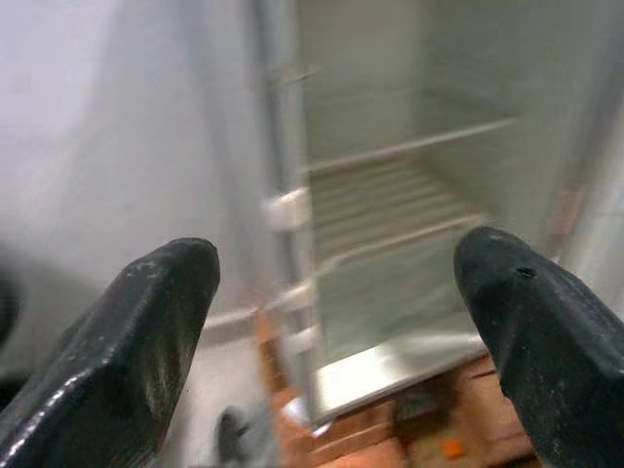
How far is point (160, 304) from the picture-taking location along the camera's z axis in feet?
0.223

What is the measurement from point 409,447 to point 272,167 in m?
0.735

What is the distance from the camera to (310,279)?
0.477 m

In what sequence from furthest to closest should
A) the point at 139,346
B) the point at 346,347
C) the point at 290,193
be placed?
the point at 346,347, the point at 290,193, the point at 139,346

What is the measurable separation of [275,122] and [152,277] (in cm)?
30.3

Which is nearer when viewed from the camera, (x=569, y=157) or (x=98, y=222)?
(x=569, y=157)

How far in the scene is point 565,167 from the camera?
0.544 meters

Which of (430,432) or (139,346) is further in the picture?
(430,432)

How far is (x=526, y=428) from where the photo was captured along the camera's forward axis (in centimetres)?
7.4

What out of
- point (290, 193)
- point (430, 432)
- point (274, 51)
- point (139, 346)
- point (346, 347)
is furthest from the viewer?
point (430, 432)

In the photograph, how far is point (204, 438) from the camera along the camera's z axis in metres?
0.880

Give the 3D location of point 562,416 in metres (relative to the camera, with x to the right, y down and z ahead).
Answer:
(0.040, 0.029, 0.064)

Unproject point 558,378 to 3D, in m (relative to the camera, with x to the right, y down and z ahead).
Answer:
(0.040, 0.023, 0.064)

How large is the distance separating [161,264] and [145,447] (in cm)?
3.1

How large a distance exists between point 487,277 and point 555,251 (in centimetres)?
60.5

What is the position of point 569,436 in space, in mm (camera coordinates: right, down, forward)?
(41, 32, 63)

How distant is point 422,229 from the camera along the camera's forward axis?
0.629 metres

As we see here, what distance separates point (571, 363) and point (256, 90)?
0.317 m

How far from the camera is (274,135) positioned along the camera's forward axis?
359 millimetres

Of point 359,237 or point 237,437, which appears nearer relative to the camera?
point 359,237

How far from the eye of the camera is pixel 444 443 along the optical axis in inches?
32.95

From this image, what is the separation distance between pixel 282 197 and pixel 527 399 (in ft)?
1.119

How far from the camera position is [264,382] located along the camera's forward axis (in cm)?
93.9
